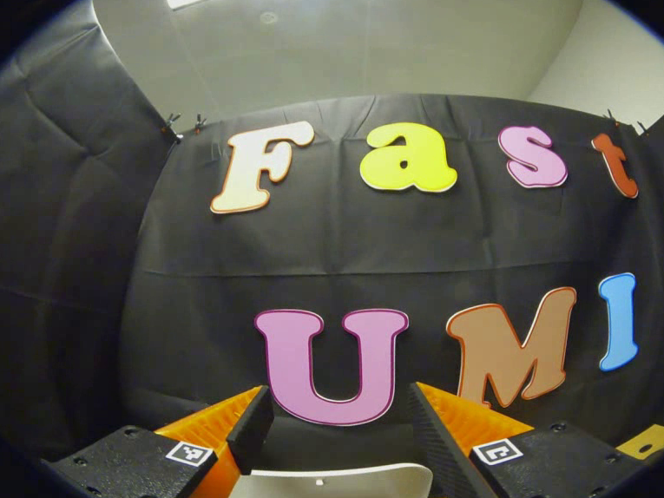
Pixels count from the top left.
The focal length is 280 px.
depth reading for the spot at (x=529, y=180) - 21 inches.
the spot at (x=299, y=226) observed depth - 24 inches.
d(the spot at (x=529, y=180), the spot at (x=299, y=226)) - 23 inches.
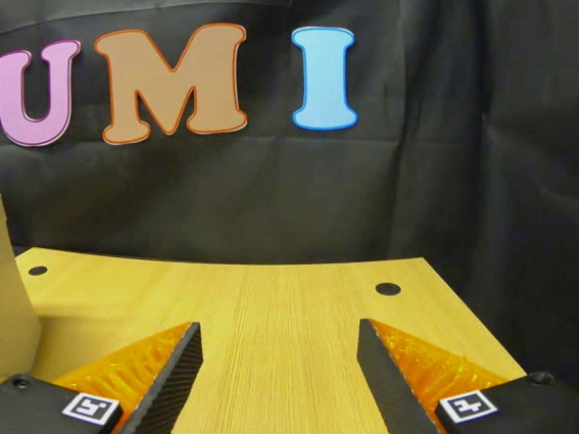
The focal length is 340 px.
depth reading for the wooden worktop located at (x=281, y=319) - 23 inches.
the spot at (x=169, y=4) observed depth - 26 inches.
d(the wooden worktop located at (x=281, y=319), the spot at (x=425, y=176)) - 23 inches.
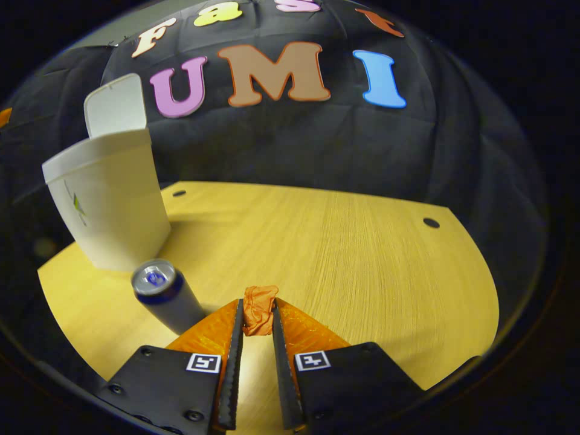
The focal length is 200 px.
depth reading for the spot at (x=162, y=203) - 15 inches.
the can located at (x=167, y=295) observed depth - 5 inches.
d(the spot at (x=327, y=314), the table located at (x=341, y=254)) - 6 inches.
